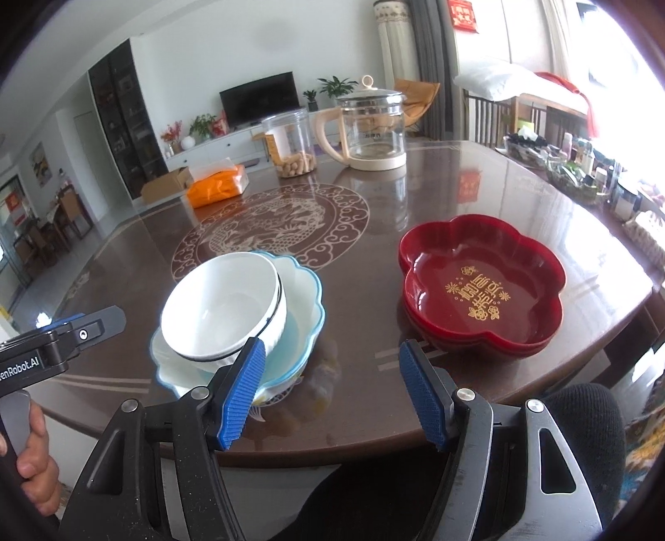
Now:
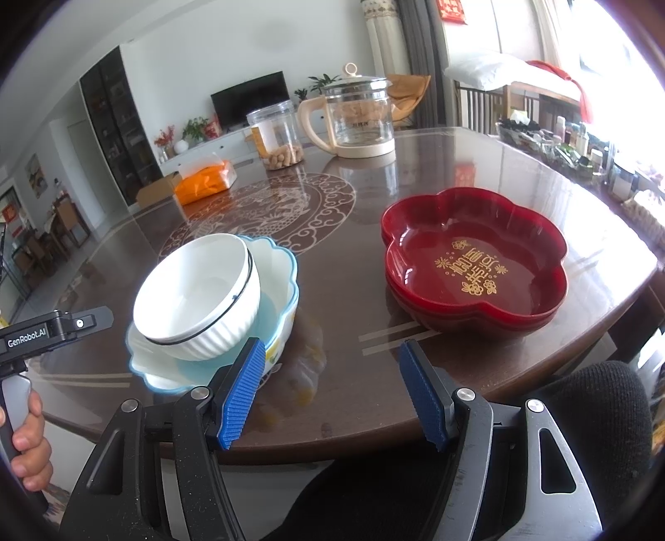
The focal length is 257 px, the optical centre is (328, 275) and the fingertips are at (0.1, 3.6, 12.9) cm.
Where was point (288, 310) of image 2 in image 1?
[315, 332]
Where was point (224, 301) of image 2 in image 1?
[259, 323]
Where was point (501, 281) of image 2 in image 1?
[504, 308]
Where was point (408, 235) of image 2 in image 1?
[421, 259]
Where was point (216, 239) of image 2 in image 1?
[243, 257]
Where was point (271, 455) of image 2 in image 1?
[290, 458]
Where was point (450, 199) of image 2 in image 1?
[461, 226]
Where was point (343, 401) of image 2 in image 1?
[358, 411]
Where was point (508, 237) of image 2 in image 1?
[512, 264]
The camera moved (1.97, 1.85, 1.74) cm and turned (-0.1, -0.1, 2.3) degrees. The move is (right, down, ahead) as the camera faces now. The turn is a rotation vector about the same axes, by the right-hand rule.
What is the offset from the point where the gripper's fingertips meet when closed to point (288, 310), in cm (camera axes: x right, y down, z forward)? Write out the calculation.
In image 1: (315, 332)
Lens distortion: small
With the camera's turn undone = (315, 332) rotated by (0.1, 0.1, -2.3) degrees = (318, 332)
Parallax in x = 318 - 288 = 30 px
Pixels from centre = 318 - 328 = -10 px
Depth = (focal length × move right - pixels from centre × move ahead) / parallax = (257 × 1.97 - (-10) × 1.74) / 30 = (506.29 - (-17.4)) / 30 = 523.69 / 30 = 17.5 cm
Right of the camera = (x - centre x) × depth / focal length = (288 - 328) × 17.5 / 257 = -2.7 cm
Down from the camera = (y - centre y) × depth / focal length = (310 - 275) × 17.5 / 257 = 2.4 cm
Offset = (right, down, depth) - fingertips = (-2.7, 2.4, 17.5) - (0.1, 3.6, 12.9) = (-2.8, -1.2, 4.6) cm
Between the fingers? no
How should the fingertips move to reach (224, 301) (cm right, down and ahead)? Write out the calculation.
In image 1: (259, 323)
Lens distortion: too large to triangulate
Depth ≈ 15.2 cm
Right of the camera ≈ -6.6 cm
Down from the camera ≈ 1.6 cm
Offset = (right, down, depth) - fingertips = (-6.6, 1.6, 15.2) - (0.1, 3.6, 12.9) = (-6.7, -2.0, 2.3) cm
Between the fingers? no
